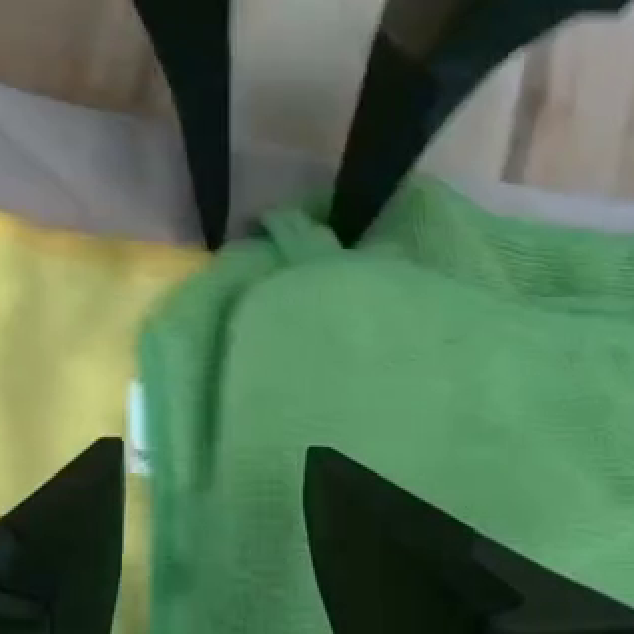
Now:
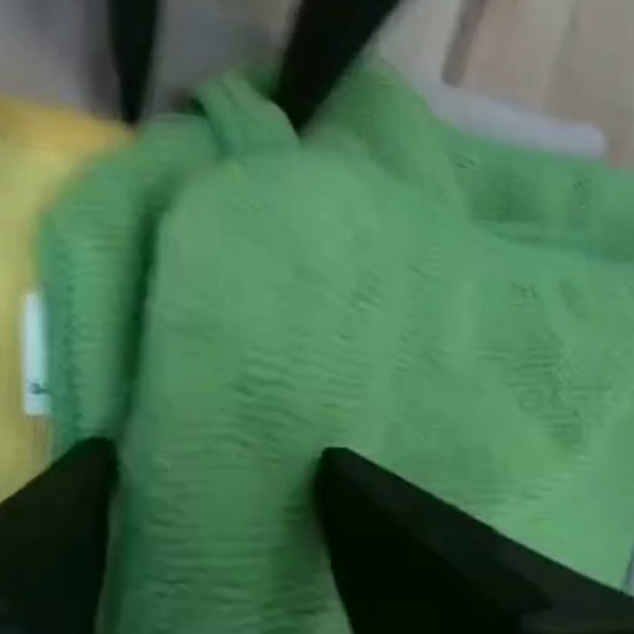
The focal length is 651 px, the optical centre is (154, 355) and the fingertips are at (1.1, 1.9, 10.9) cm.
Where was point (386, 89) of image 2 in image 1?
[436, 202]
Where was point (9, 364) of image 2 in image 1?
[121, 437]
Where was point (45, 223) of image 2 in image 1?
[145, 330]
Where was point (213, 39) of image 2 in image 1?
[282, 176]
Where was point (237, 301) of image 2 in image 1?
[289, 379]
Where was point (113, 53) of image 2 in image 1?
[195, 202]
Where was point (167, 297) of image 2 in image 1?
[233, 380]
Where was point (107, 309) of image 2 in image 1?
[189, 392]
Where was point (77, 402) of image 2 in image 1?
[169, 464]
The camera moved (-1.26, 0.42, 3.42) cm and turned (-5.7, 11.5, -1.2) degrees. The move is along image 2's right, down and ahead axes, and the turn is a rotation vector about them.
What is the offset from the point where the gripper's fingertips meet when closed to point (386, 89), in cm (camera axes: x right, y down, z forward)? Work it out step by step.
Match in image 1: (436, 202)
Lens distortion: small
Corrected for the turn = (436, 202) rotated by (5.7, -11.5, 1.2) degrees = (300, 148)
Disparity in x = 300 - 386 = -86 px
Pixels from centre = 300 - 154 = 146 px
Depth = (focal length × move right - pixels from centre × move ahead) / disparity = (651 × (-1.26) - 146 × 3.42) / (-86) = (-820.26 - 499.32) / (-86) = -1319.58 / (-86) = 15.3 cm
Right of the camera = (x - centre x) × depth / focal length = (386 - 154) × 15.3 / 651 = 5.5 cm
Down from the camera = (y - centre y) × depth / focal length = (89 - 355) × 15.3 / 651 = -6.3 cm
From the fingertips = (right, down, depth) - fingertips = (5.5, -6.3, 15.3) - (1.1, 1.9, 10.9) = (4.4, -8.2, 4.4) cm
Between the fingers? no
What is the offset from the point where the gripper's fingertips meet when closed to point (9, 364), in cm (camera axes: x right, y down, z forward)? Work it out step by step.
Match in image 1: (121, 437)
Lens distortion: small
Corrected for the turn = (121, 437) rotated by (5.7, -11.5, 1.2) degrees = (-14, 371)
Disparity in x = -14 - 9 = -23 px
Pixels from centre = -14 - 154 = -168 px
Depth = (focal length × move right - pixels from centre × move ahead) / disparity = (651 × (-1.26) - (-168) × 3.42) / (-23) = (-820.26 - (-574.56)) / (-23) = -245.7 / (-23) = 10.7 cm
Right of the camera = (x - centre x) × depth / focal length = (9 - 154) × 10.7 / 651 = -2.4 cm
Down from the camera = (y - centre y) × depth / focal length = (364 - 355) × 10.7 / 651 = 0.1 cm
From the fingertips = (right, down, depth) - fingertips = (-2.4, 0.1, 10.7) - (1.1, 1.9, 10.9) = (-3.5, -1.8, -0.2) cm
Between the fingers? maybe
